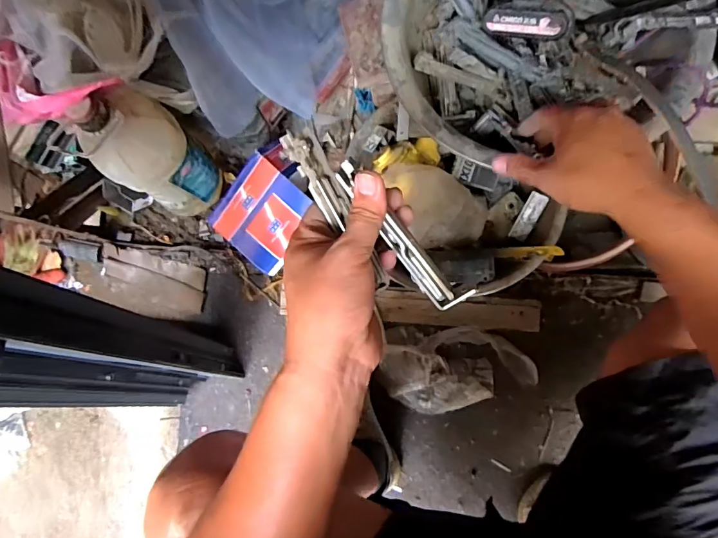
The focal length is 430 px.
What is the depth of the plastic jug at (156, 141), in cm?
73.7
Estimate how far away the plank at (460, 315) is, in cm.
81.1
